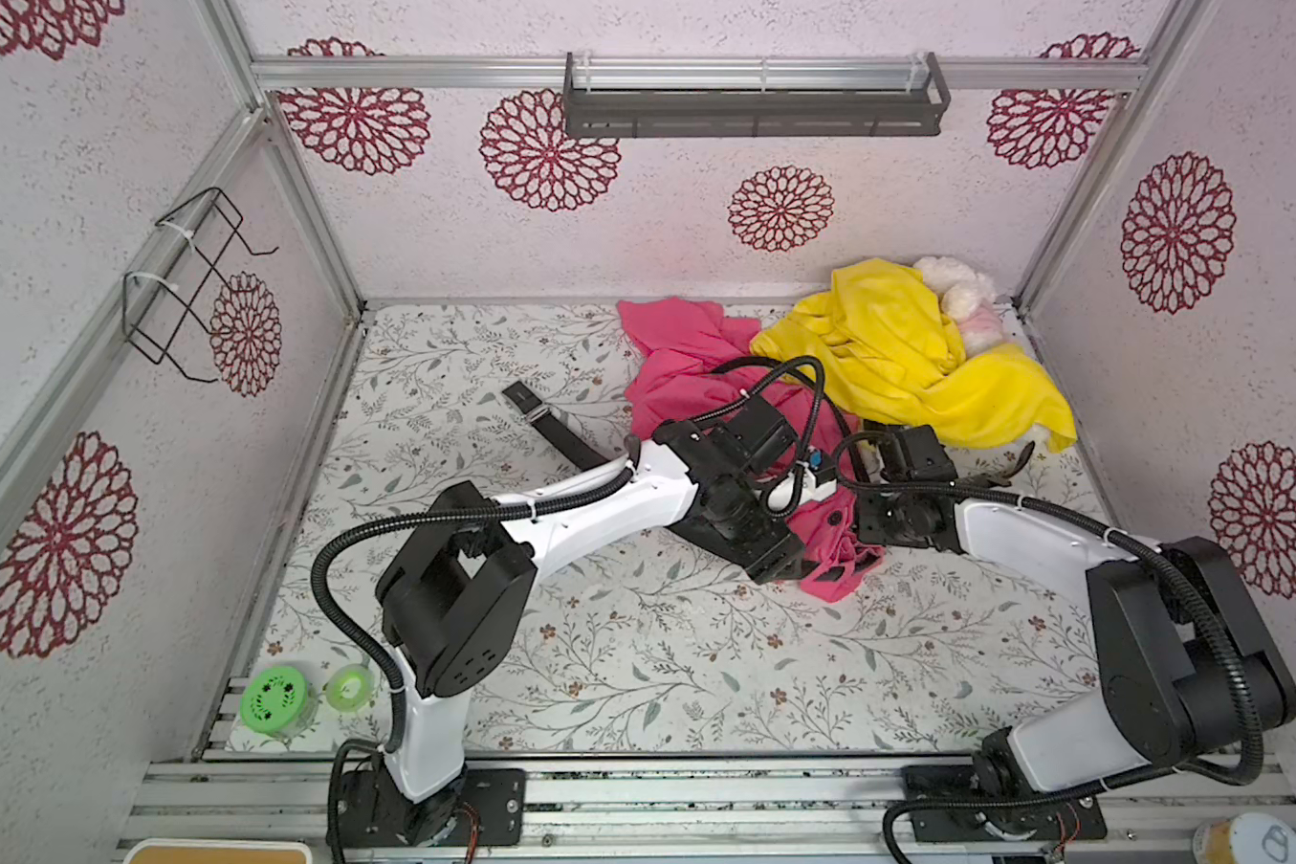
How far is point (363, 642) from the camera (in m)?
0.513
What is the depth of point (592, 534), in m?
0.541
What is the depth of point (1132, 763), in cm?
51.7
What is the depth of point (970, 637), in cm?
87.3
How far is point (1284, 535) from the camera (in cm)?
77.7
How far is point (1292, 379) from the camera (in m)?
0.771
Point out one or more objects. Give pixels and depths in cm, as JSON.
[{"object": "white pink plush toy", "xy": [984, 320], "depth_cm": 106.9}]
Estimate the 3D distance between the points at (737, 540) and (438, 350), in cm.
63.9
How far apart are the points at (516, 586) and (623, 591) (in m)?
0.465
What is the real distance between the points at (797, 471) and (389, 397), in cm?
67.2
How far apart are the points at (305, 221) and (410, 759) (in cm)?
83.3
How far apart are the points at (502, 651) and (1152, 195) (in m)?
1.016
